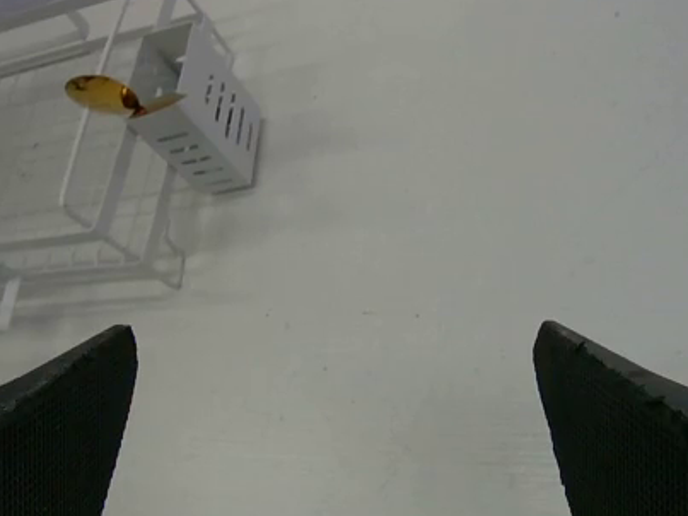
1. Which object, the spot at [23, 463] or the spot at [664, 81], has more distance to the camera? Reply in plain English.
In terms of distance to the camera, between the spot at [23, 463] and the spot at [664, 81] the larger belongs to the spot at [664, 81].
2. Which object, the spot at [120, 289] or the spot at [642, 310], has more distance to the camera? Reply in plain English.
In terms of distance to the camera, between the spot at [120, 289] and the spot at [642, 310] the larger belongs to the spot at [120, 289].
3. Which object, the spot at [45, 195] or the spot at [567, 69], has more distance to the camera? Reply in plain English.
In terms of distance to the camera, between the spot at [45, 195] and the spot at [567, 69] the larger belongs to the spot at [45, 195].
